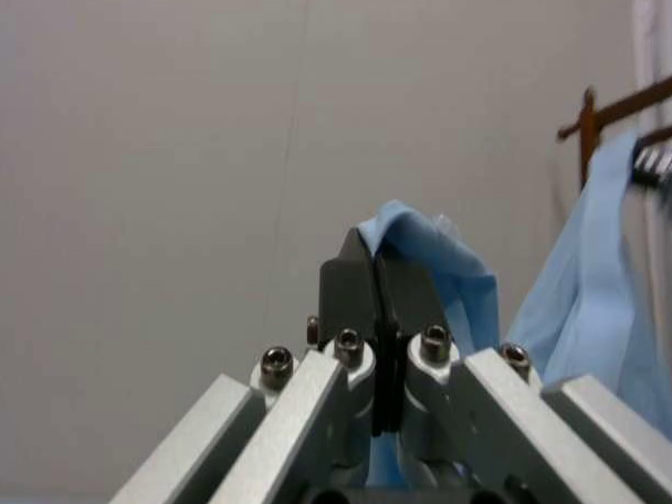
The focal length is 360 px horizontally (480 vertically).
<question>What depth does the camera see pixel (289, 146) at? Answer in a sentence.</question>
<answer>The camera's distance to pixel (289, 146) comes out to 732 millimeters.</answer>
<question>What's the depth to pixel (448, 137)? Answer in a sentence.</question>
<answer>The camera sees pixel (448, 137) at a depth of 873 millimeters.</answer>
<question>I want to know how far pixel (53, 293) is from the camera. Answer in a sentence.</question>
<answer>The camera is separated from pixel (53, 293) by 559 millimeters.</answer>
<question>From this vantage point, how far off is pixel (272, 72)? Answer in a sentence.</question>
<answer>The camera is separated from pixel (272, 72) by 739 millimeters.</answer>
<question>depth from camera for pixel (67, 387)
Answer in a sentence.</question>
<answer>Pixel (67, 387) has a depth from the camera of 549 millimeters.</answer>
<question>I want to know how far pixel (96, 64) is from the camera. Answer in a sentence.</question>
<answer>Along the camera's viewing axis, pixel (96, 64) is 622 millimeters out.</answer>
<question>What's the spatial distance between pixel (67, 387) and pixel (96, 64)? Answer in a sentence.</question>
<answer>Measured in 3D, the distance from pixel (67, 387) to pixel (96, 64) is 414 millimeters.</answer>
